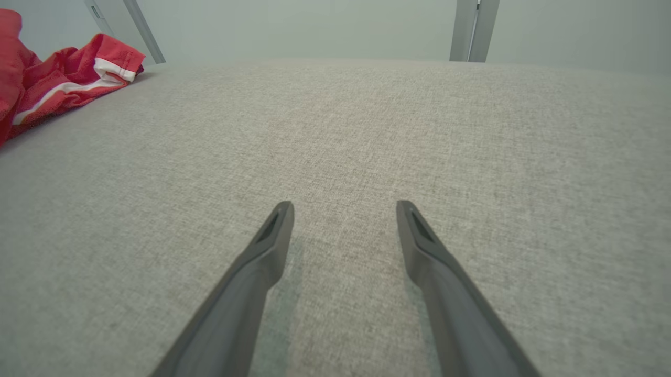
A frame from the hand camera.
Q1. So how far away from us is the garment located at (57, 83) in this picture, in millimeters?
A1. around 299mm

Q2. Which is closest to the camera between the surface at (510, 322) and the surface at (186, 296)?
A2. the surface at (510, 322)

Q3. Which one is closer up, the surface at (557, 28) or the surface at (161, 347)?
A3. the surface at (161, 347)

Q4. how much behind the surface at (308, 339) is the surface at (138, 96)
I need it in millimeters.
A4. around 207mm

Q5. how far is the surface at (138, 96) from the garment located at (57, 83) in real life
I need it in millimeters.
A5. around 112mm

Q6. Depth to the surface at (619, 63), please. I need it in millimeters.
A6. around 406mm

